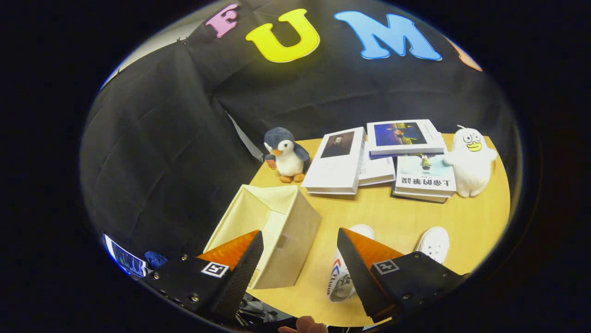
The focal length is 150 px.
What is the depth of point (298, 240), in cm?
31.2
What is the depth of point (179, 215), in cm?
68.0
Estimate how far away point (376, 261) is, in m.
0.074
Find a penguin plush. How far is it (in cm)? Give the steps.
Location: (290, 155)
Edge pixels: (275, 161), (301, 145)
Apparent span = sqrt((301 - 275)**2 + (161 - 145)**2) = 31 px
Real span ~ 11.3 cm
Distance = focal length * real span / apparent span = 150 * 11.3 / 31 = 54.7 cm
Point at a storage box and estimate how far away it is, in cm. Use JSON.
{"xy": [271, 209], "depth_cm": 50.7}
